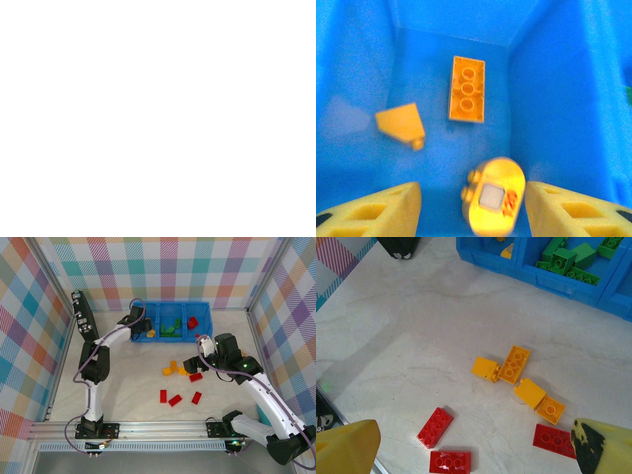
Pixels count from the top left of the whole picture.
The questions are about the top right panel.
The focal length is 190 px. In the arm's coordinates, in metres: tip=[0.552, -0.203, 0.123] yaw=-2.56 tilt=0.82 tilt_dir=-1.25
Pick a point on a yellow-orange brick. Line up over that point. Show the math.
Yellow-orange brick: at (466, 89)
Going straight down, the gripper lands at: (445, 189)
Offset right in the picture ~ 0.013 m
Offset up in the picture ~ 0.091 m
Picture right, in the arm's axes = (cos(yaw), sin(yaw)) = (cos(-2.56), sin(-2.56)) = (-0.836, -0.549)
Picture up, in the arm's axes = (-sin(yaw), cos(yaw)) = (0.549, -0.836)
Move = offset right * picture right + offset up * picture up = 0.013 * (-0.836, -0.549) + 0.091 * (0.549, -0.836) = (0.039, -0.083) m
New position = tip + move = (0.552, -0.203) + (0.039, -0.083) = (0.591, -0.286) m
Length of the move = sqrt(0.039**2 + (-0.083)**2) = 0.092 m
Lined up to begin with (within 0.02 m)? 0.092 >= 0.02, so no
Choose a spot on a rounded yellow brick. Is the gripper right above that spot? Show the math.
Rounded yellow brick: at (493, 196)
Going straight down, the gripper lands at: (445, 189)
Offset right in the picture ~ 0.033 m
Offset up in the picture ~ -0.006 m
Picture right, in the arm's axes = (cos(yaw), sin(yaw)) = (cos(-2.56), sin(-2.56)) = (-0.836, -0.549)
Picture up, in the arm's axes = (-sin(yaw), cos(yaw)) = (0.549, -0.836)
Move = offset right * picture right + offset up * picture up = 0.033 * (-0.836, -0.549) + (-0.006) * (0.549, -0.836) = (-0.031, -0.013) m
New position = tip + move = (0.552, -0.203) + (-0.031, -0.013) = (0.521, -0.216) m
Length of the move = sqrt((-0.031)**2 + (-0.013)**2) = 0.034 m
Lined up (within 0.02 m)? 0.034 >= 0.02, so no
